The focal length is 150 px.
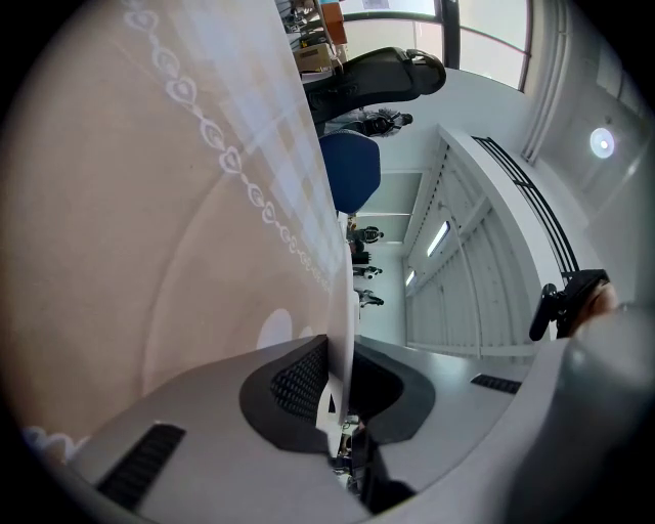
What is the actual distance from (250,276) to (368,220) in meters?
5.197

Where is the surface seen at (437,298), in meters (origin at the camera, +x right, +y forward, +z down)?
(2.617, 3.214, 0.941)

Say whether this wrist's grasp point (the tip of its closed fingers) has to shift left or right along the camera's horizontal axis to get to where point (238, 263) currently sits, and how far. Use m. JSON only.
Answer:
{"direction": "left", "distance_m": 0.065}

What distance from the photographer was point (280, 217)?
0.462 ft

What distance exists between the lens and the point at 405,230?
5090 mm

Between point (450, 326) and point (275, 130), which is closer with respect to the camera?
point (275, 130)

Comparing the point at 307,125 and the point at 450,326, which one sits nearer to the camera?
the point at 307,125

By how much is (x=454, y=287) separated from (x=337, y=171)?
3199mm

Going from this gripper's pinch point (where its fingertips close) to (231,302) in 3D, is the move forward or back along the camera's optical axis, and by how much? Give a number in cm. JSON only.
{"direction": "back", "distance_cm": 2.8}

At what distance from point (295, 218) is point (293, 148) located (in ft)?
0.265

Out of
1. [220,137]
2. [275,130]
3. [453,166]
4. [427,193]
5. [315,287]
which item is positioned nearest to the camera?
[220,137]

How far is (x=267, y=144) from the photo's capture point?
109 mm

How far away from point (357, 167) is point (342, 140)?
0.157 metres

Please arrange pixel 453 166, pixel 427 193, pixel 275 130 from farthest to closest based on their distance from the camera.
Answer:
pixel 427 193, pixel 453 166, pixel 275 130

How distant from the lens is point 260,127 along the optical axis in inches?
3.77

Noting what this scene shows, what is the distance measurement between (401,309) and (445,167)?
433.9 centimetres

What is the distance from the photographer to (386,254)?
5.497 m

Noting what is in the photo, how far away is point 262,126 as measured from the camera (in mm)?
98

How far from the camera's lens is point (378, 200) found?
414.6 centimetres

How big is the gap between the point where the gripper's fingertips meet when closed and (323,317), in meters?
0.172

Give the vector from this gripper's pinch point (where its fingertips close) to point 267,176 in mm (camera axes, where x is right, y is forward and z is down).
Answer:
(-59, 6, -123)

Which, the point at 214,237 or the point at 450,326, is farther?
the point at 450,326

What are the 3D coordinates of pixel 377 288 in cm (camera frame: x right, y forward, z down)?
(168.4, 518.8, 100.3)

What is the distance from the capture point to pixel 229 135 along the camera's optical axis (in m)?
0.071

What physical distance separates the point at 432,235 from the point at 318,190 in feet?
14.676

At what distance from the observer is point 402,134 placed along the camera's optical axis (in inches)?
95.42

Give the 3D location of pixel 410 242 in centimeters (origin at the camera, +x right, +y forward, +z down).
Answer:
(309.7, 540.5, -65.3)
